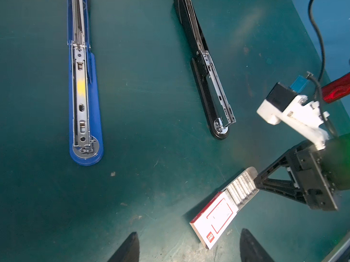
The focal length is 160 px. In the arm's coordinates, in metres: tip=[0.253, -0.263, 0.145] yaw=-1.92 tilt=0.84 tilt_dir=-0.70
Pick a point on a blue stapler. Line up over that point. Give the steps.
Blue stapler: at (82, 98)
Going straight down, the gripper lands at: (149, 213)
Offset right in the picture ≈ -0.091 m
Offset up in the picture ≈ 0.122 m
Picture right, in the arm's axes = (cos(yaw), sin(yaw)) = (cos(-1.92), sin(-1.92)) = (-0.342, -0.940)
Picture up, in the arm's axes = (-sin(yaw), cos(yaw)) = (0.940, -0.342)
Move = offset right * picture right + offset up * picture up = -0.091 * (-0.342, -0.940) + 0.122 * (0.940, -0.342) = (0.146, 0.044) m
New position = tip + move = (0.253, -0.263) + (0.146, 0.044) = (0.399, -0.219) m
Length of the move = sqrt(0.146^2 + 0.044^2) = 0.152 m
Lined up already (within 0.02 m)? 0.152 >= 0.02, so no
